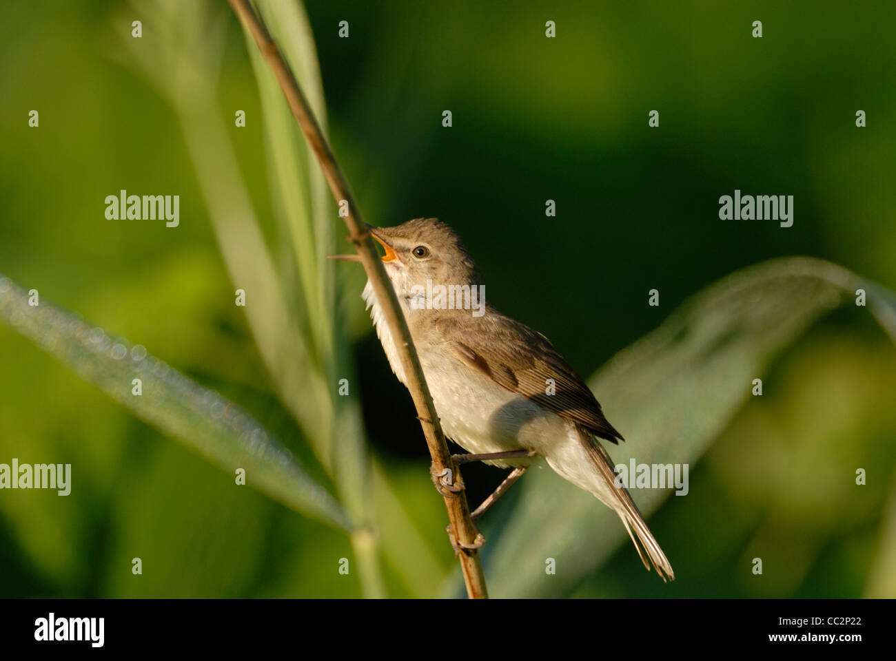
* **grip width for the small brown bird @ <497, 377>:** 2 inches.
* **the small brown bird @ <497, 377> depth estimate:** 13 inches.
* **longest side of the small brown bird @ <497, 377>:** 5 inches.
